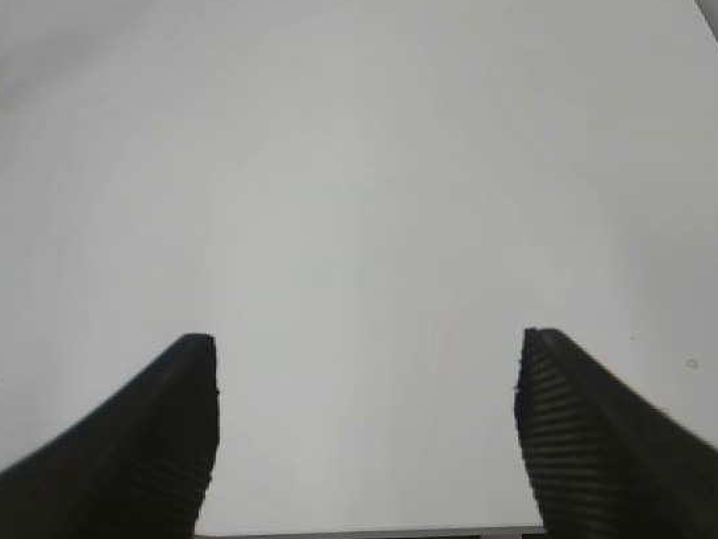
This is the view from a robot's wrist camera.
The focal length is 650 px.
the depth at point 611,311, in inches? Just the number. 15.6
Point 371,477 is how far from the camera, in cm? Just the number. 34.6
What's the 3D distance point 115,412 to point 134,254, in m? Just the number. 0.352
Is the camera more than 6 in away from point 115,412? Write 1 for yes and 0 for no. 0
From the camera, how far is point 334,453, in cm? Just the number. 35.3
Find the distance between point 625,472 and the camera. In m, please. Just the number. 0.078
